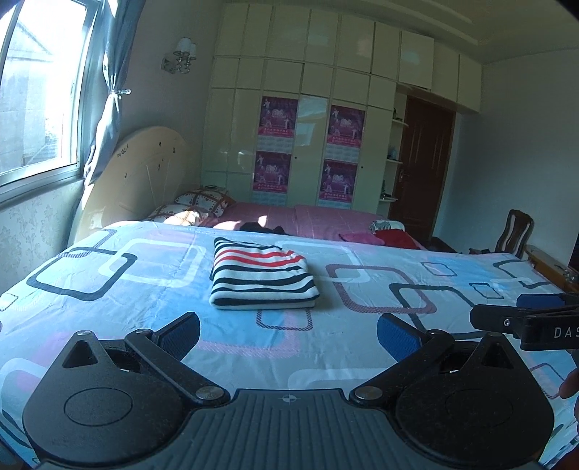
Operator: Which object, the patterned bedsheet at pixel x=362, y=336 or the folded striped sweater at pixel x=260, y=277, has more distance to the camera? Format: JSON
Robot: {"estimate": "folded striped sweater"}
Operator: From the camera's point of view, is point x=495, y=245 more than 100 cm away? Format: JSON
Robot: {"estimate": true}
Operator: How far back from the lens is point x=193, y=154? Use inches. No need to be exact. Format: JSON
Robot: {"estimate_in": 98}
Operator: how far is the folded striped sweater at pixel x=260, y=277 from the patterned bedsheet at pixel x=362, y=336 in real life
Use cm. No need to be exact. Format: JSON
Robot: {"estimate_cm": 24}
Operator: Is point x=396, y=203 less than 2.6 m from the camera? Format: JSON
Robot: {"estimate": false}
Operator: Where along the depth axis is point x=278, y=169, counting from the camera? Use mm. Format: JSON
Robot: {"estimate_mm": 2910}
